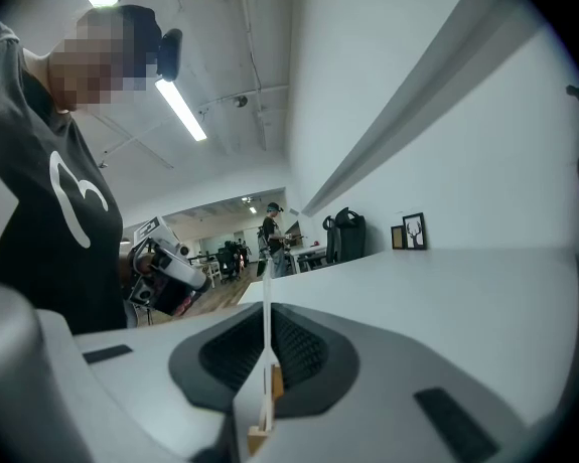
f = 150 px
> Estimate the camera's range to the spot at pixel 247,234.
410.2 cm
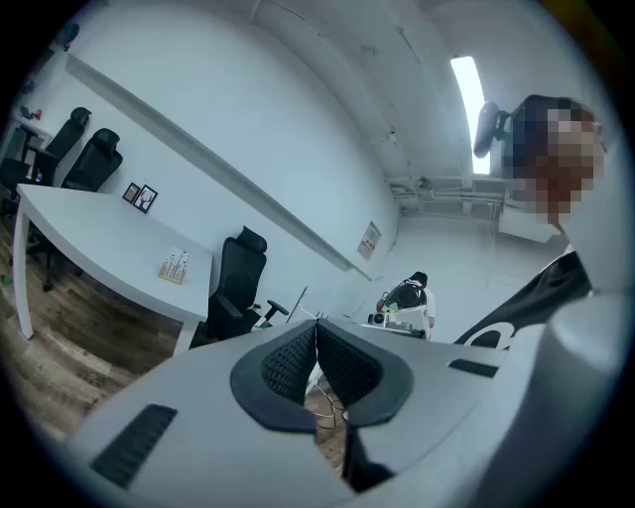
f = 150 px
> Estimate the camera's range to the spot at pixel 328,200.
159.6 cm
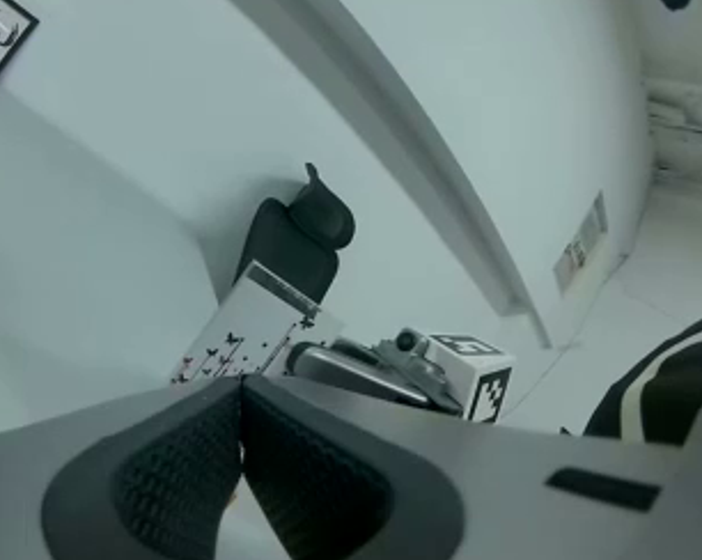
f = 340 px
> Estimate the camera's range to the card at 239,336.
19.9 cm
